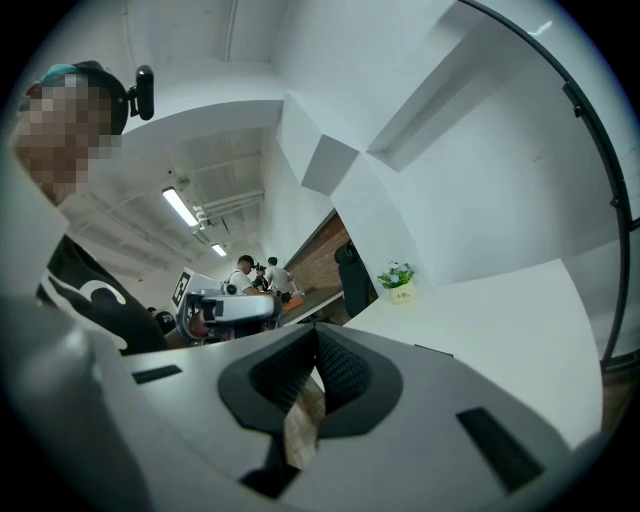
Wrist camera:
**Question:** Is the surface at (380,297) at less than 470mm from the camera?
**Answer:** nope

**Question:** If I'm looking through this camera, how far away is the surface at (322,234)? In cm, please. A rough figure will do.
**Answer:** 171cm

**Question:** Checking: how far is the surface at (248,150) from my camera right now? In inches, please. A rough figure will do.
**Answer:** 79in

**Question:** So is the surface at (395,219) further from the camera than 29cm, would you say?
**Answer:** yep

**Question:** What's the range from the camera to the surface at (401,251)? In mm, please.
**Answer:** 674mm

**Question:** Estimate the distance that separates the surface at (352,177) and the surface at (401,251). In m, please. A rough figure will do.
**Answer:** 0.47m

